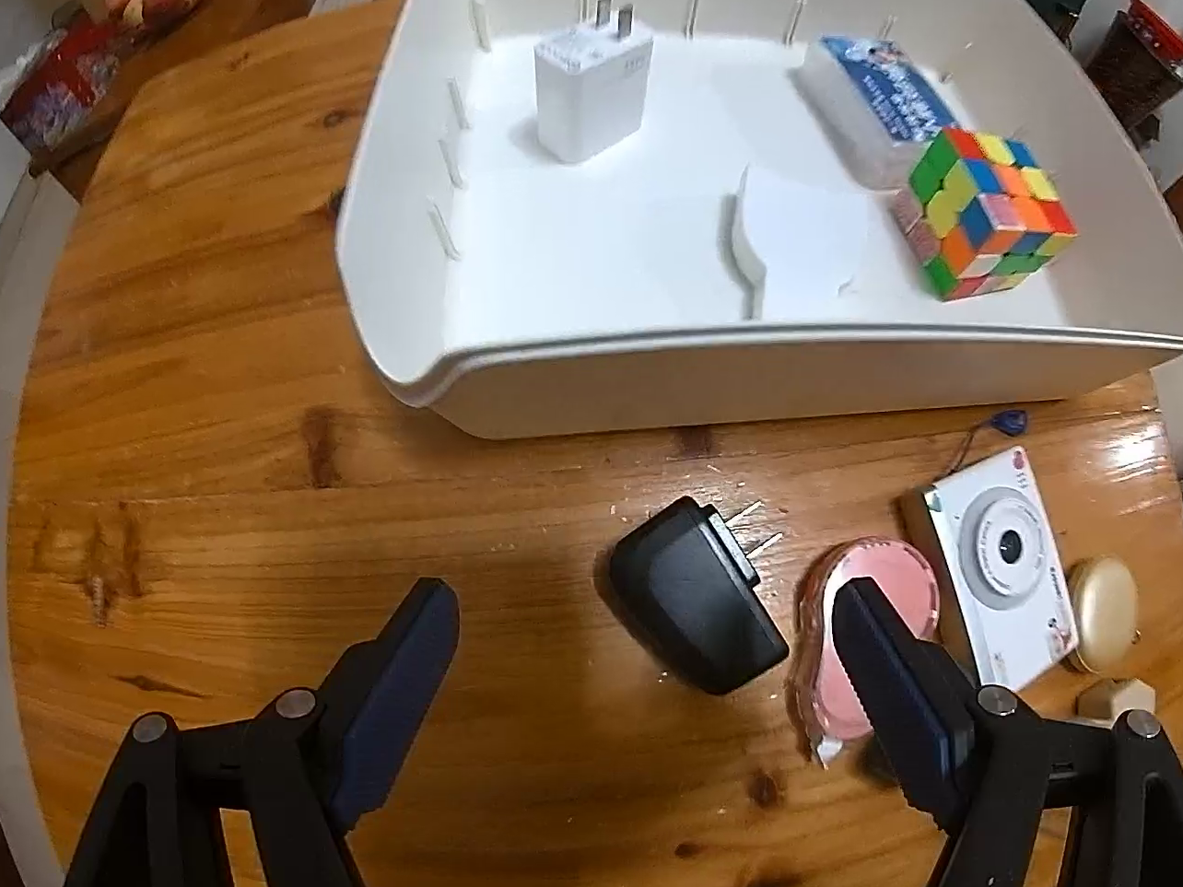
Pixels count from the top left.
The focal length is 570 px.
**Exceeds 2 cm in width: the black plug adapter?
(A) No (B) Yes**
(B) Yes

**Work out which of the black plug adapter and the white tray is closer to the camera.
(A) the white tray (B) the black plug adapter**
(B) the black plug adapter

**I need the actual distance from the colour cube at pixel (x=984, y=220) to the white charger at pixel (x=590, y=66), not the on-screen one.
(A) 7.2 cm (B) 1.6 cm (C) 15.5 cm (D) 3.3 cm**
(C) 15.5 cm

